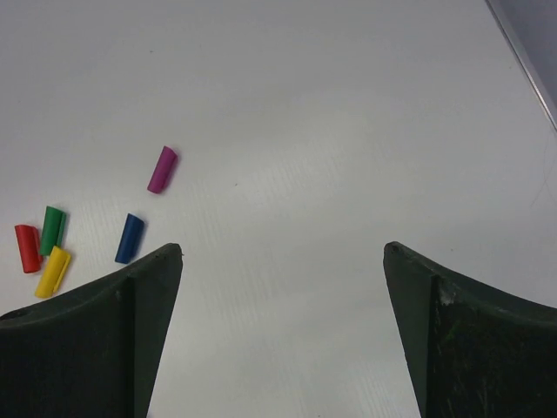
Distance from the end of the fingers to the yellow cap @ (58, 260), please. (in mm)

229 mm

In which direction and by how much should the end effector translate sideways to align with the purple cap @ (169, 157) in mm?

left: 99 mm

What forward advance puts the fingertips level with the purple cap @ (169, 157) in mm?

144 mm

Would the gripper still be short of the blue cap @ (134, 226) after advancing 50 mm in the direction it points? Answer yes or no.

yes

